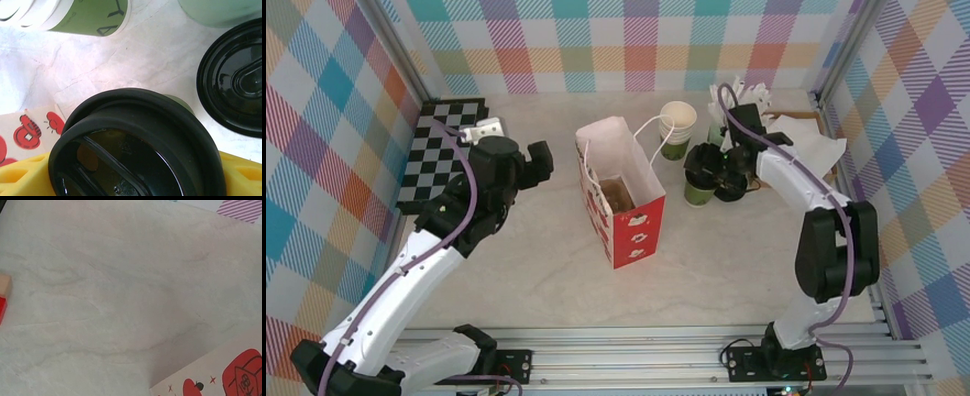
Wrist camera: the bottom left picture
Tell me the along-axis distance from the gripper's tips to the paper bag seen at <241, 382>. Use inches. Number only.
3.4
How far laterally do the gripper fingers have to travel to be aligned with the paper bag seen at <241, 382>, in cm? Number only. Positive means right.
+9.0
